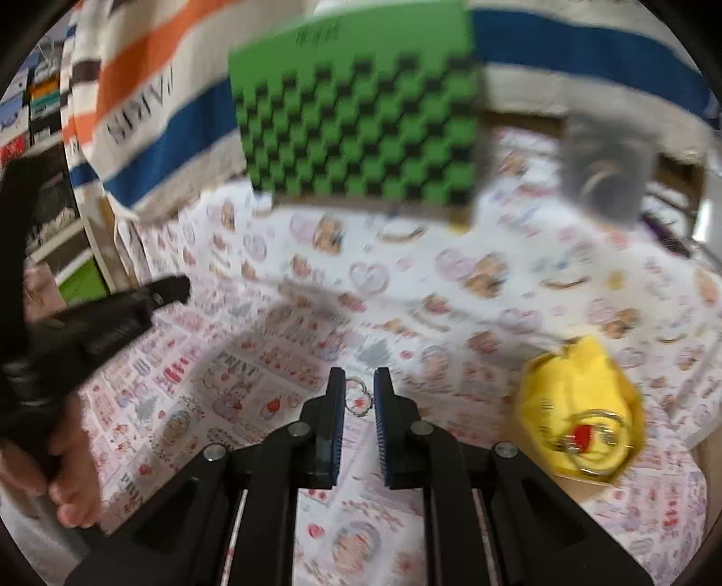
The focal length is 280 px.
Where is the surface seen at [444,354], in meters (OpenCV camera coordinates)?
(0.076, 0.045, 0.237)

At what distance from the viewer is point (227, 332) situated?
27.9 cm

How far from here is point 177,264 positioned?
38.7 centimetres

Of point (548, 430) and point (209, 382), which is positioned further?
point (209, 382)

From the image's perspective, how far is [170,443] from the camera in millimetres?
171

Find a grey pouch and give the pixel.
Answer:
(605,171)

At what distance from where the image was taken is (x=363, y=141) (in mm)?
146

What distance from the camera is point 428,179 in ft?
0.479

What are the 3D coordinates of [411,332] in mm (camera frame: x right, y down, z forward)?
(50, 27, 261)

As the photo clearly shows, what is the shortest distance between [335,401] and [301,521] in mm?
116

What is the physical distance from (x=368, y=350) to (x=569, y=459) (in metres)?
0.193

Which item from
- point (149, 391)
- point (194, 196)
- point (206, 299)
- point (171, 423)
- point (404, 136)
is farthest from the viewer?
point (206, 299)

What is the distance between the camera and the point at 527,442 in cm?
13.6

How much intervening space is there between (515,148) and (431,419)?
0.845 ft

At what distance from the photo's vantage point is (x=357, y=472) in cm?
16.3

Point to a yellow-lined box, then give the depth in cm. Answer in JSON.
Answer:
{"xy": [582, 405], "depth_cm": 15.6}

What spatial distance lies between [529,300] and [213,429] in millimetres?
269

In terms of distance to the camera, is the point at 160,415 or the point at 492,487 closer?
the point at 492,487

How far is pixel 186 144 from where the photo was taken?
0.728 ft
